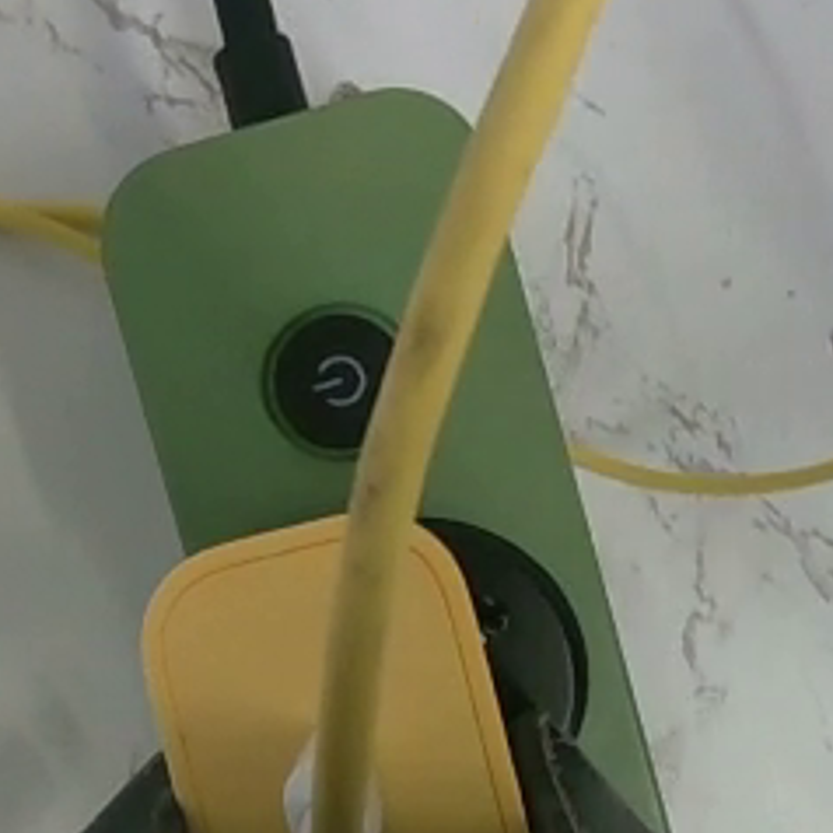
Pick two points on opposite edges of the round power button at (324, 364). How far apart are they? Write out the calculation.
Actual size ≈ 1.5 cm
Edge pixels: (300, 442), (343, 308)
Size in pixels = √((343 − 300)² + (442 − 308)²) = 141 px
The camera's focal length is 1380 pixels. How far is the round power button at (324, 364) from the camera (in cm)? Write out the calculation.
Distance from the camera = focal length × actual size ÷ size in pixels = 1380 × 1.5 ÷ 141 = 14.7 cm
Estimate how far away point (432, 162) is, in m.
0.15
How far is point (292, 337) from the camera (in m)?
0.15
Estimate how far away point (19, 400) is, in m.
0.18
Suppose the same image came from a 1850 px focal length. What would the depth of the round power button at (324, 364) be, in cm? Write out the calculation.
Distance from the camera = focal length × actual size ÷ size in pixels = 1850 × 1.5 ÷ 141 = 19.7 cm
